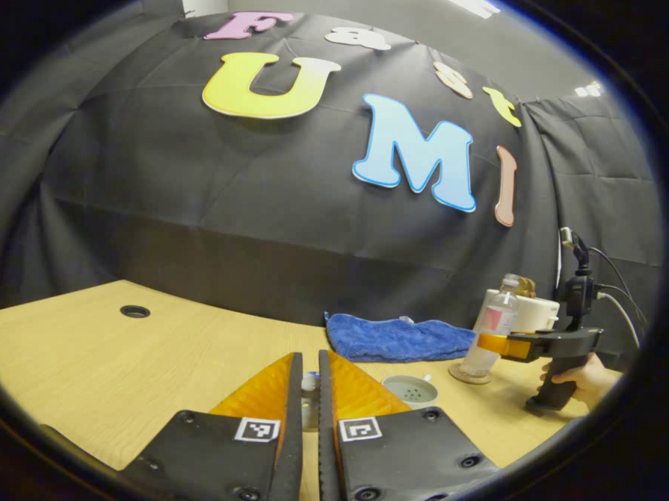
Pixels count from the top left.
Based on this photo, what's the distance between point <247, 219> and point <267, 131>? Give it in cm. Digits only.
23.5
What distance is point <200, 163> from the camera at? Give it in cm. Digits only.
41.6
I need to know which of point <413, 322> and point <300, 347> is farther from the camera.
point <413, 322>
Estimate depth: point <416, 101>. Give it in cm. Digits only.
56.9
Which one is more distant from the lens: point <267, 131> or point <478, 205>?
point <478, 205>
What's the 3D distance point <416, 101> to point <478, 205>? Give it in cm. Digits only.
40.1
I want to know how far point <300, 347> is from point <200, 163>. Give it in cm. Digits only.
46.0
